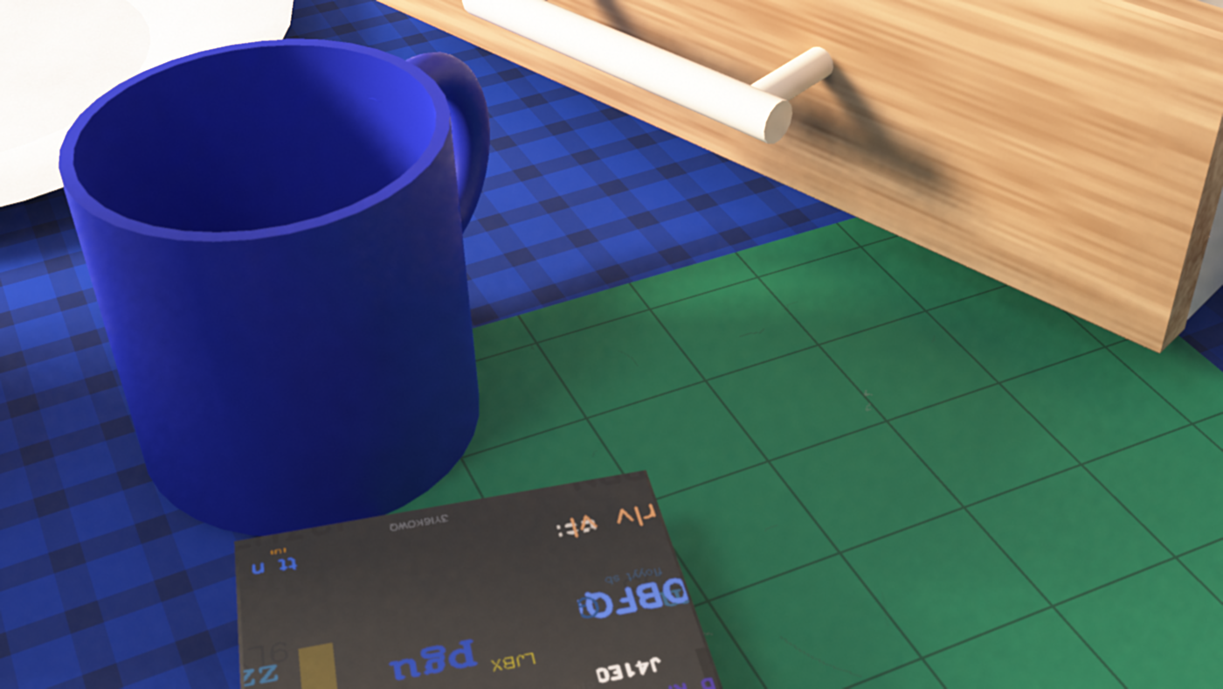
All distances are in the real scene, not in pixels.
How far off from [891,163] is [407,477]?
14.4cm

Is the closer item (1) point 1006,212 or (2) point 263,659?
(2) point 263,659

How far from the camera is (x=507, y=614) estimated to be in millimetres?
290

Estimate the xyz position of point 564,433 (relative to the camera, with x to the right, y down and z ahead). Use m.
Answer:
(-0.011, 0.021, 0.367)

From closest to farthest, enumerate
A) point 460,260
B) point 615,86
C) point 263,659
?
point 263,659 → point 460,260 → point 615,86

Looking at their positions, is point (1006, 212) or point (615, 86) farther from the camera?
point (615, 86)

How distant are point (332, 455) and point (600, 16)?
16.6 cm

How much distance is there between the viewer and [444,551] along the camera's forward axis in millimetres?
304

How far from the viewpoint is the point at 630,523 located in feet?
1.012

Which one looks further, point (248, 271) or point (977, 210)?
point (977, 210)

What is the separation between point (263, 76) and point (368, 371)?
0.083 meters

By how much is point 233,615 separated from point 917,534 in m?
0.150

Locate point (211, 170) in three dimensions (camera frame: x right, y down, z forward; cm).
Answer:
(-9.6, -4.2, 36.6)

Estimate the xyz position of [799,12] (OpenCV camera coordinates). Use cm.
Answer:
(4.7, -8.3, 38.1)

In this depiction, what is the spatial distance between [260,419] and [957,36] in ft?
0.585

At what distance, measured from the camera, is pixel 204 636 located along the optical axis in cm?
32.2

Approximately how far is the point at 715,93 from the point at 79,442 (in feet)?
0.573

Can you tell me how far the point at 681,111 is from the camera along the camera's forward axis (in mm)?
428

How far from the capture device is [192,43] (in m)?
0.507

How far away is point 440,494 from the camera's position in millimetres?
352

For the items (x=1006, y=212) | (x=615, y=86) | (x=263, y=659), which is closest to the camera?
(x=263, y=659)

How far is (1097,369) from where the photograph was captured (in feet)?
1.249

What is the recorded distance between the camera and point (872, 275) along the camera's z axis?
1.355 feet
